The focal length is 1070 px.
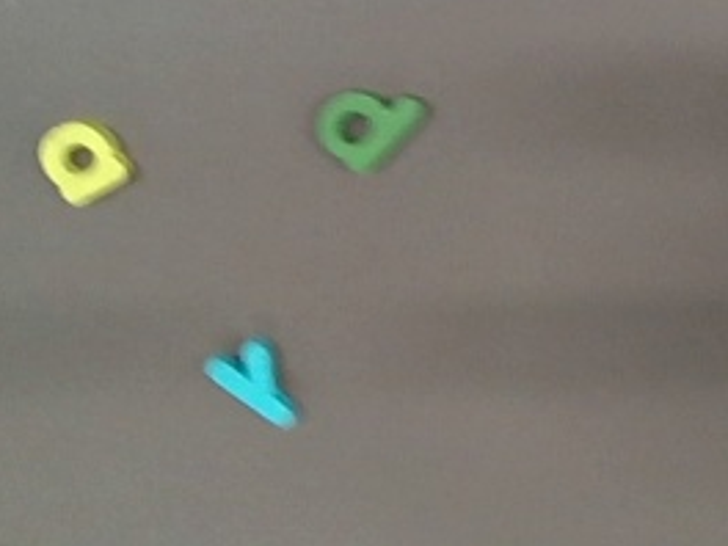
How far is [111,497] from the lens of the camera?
427 mm

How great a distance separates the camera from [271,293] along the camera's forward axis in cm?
38.9

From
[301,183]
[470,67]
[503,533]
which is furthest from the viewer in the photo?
[503,533]

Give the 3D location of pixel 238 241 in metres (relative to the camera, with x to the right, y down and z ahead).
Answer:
(-0.043, -0.012, 0.383)

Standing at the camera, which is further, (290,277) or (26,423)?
(26,423)

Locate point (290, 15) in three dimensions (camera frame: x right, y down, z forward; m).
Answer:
(-0.023, -0.085, 0.353)

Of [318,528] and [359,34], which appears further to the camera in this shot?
[318,528]

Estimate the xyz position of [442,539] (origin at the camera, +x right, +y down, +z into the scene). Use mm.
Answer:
(31, 101, 414)

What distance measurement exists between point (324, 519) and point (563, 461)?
0.09 meters

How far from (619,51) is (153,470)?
232mm

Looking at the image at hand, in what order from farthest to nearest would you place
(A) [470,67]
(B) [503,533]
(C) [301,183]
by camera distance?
(B) [503,533]
(C) [301,183]
(A) [470,67]

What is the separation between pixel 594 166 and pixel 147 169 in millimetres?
153

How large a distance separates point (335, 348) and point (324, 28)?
0.12 metres

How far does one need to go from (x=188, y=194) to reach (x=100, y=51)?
0.183 feet

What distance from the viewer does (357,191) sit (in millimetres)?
371

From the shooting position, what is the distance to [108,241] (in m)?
0.39

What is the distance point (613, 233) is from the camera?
363 millimetres

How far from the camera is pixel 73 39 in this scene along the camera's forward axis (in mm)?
366

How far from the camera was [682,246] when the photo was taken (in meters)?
0.36

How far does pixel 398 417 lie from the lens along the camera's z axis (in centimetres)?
39.9

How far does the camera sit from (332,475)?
41.1cm

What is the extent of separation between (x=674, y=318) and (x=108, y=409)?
0.687 ft
